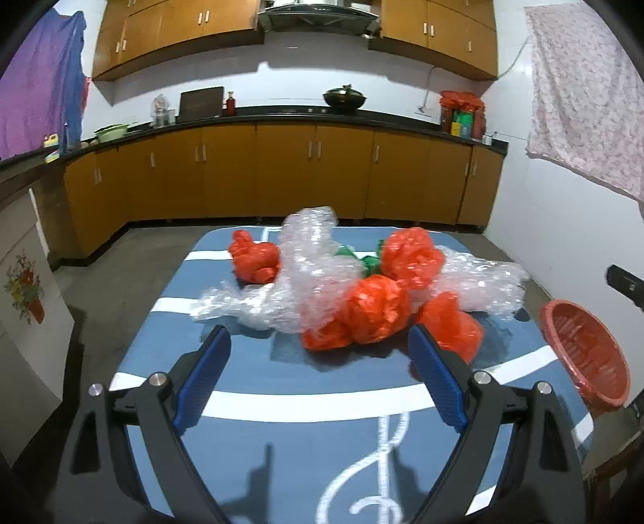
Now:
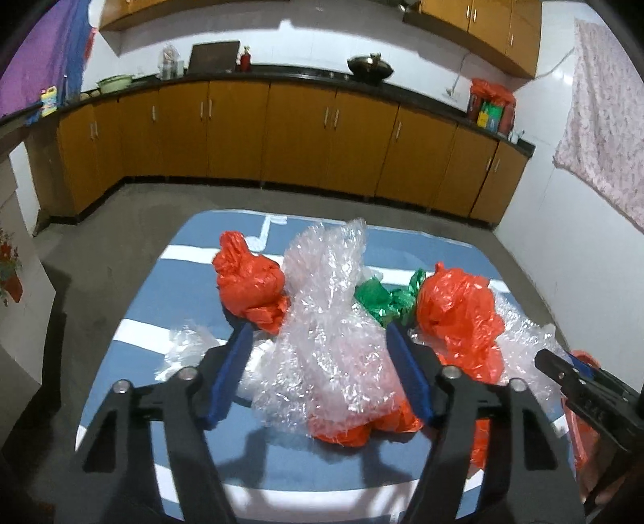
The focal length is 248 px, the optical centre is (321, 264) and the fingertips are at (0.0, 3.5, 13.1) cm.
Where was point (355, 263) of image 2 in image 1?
[325, 231]
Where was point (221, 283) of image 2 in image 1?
[235, 261]
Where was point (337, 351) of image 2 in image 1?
[316, 281]
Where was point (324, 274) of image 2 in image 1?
[303, 240]
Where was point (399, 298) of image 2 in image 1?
[367, 260]
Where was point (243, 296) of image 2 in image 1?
[252, 263]
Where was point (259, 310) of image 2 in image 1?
[263, 270]
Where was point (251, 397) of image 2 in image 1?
[258, 324]
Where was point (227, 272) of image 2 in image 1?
[239, 253]
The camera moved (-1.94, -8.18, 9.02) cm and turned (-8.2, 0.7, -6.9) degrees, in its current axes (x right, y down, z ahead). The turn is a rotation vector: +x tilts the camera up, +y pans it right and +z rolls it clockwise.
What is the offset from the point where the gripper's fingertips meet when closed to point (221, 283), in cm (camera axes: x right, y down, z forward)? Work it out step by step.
Same point in image 1: (235, 261)
Lens distortion: small
With the camera's turn undone = (235, 261) rotated by (8.2, -0.7, 6.9) degrees = (233, 214)
Parallax in y = 214 − 283 = -69 px
Pixels from centre = 214 − 264 = -50 px
Depth = (focal length × move down − pixels from centre × move ahead) / parallax = (248 × (-8.18) − (-50) × 9.02) / (-69) = (-2028.64 − (-451)) / (-69) = -1577.64 / (-69) = 22.9 cm
Right of the camera ≈ -9.9 cm
Down from the camera ≈ 1.9 cm
Offset = (right, down, depth) − fingertips = (-9.9, 1.9, 22.9) − (0.0, 3.5, 13.1) = (-9.9, -1.6, 9.8) cm
Between the fingers? no
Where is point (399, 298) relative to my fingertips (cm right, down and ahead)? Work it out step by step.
Same point in image 1: (367, 260)
Lens distortion: small
With the camera's turn undone = (367, 260) rotated by (8.2, -0.7, 6.9) degrees = (367, 230)
Parallax in y = 230 − 298 = -68 px
Pixels from centre = 230 − 264 = -34 px
Depth = (focal length × move down − pixels from centre × move ahead) / parallax = (248 × (-8.18) − (-34) × 9.02) / (-68) = (-2028.64 − (-306.68)) / (-68) = -1721.96 / (-68) = 25.3 cm
Right of the camera ≈ 8.3 cm
Down from the camera ≈ 3.7 cm
Offset = (right, down, depth) − fingertips = (8.3, 3.7, 25.3) − (0.0, 3.5, 13.1) = (8.3, 0.2, 12.2) cm
Between the fingers? no
